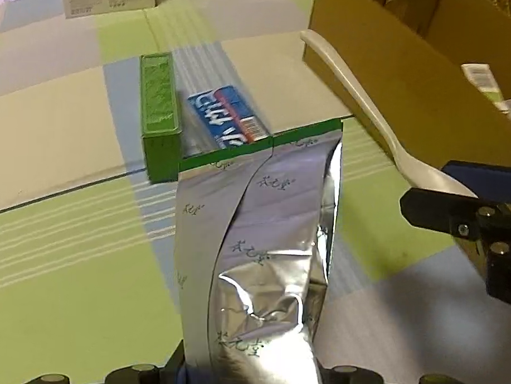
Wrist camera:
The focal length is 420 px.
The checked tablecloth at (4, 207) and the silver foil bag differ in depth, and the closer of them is the silver foil bag.
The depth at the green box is 315 mm.
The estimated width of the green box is 32 mm.
